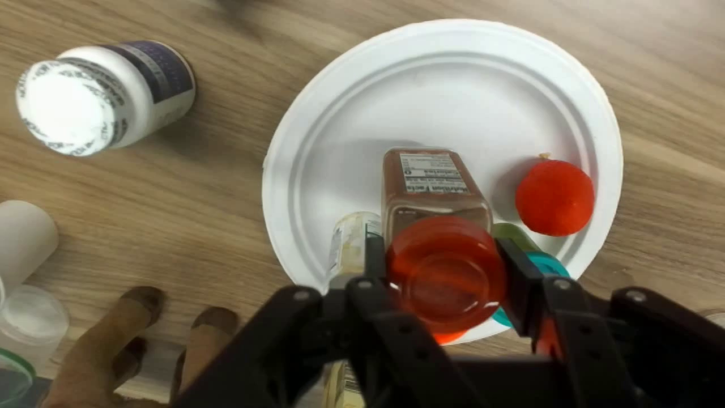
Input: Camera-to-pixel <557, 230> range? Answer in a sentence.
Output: It's roughly 23.7 cm from the lens.
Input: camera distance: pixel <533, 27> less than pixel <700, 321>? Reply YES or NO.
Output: NO
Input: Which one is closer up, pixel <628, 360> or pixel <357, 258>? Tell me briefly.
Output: pixel <628, 360>
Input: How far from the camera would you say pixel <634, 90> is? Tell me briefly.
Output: Depth: 24.6 cm.
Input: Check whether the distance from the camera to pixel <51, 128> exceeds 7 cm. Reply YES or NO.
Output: YES
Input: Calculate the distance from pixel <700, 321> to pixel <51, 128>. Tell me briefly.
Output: Just about 23.6 cm.
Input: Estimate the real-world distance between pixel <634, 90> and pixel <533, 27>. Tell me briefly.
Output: Somewhere around 7.3 cm.
